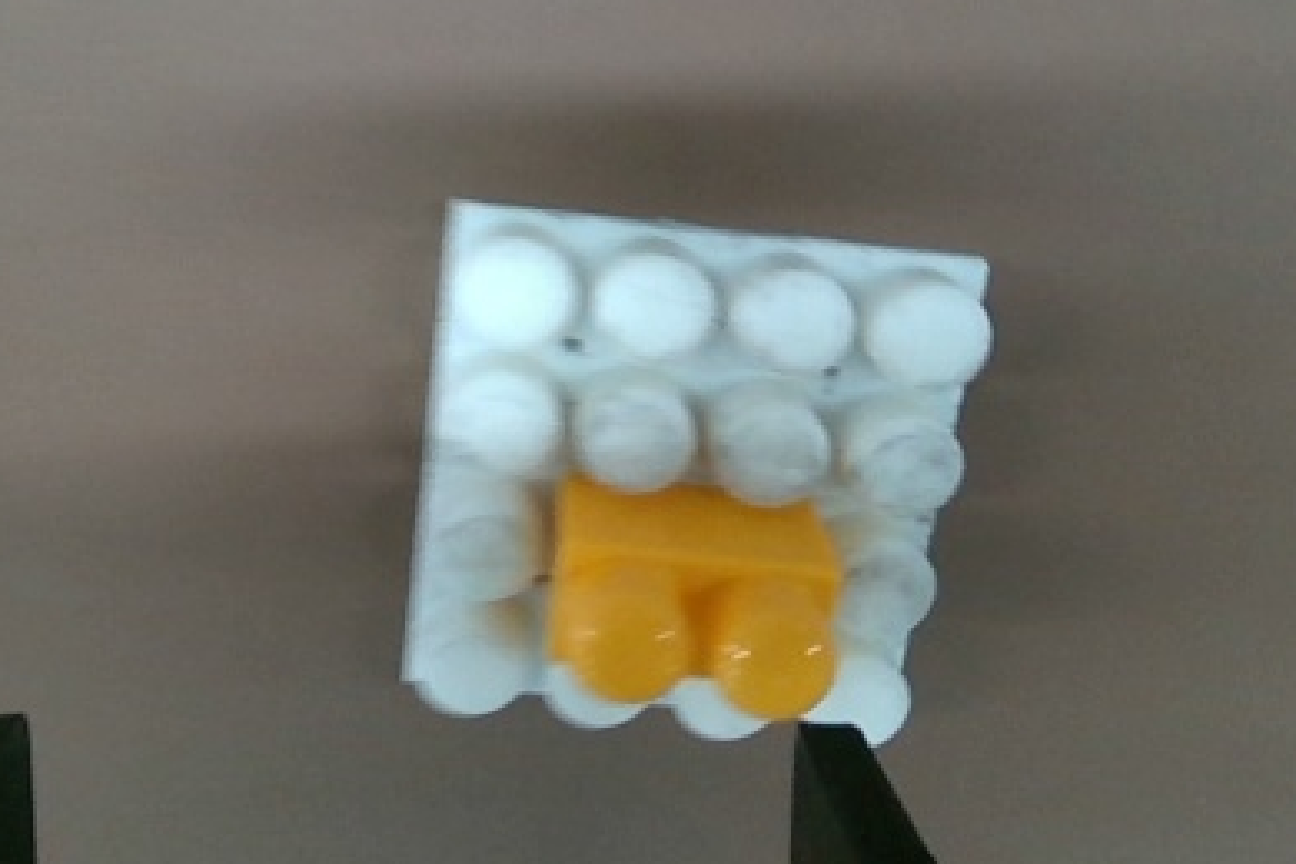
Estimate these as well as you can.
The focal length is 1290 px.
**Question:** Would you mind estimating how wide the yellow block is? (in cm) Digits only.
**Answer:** 6.2

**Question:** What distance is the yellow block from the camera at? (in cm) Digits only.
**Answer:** 28.6

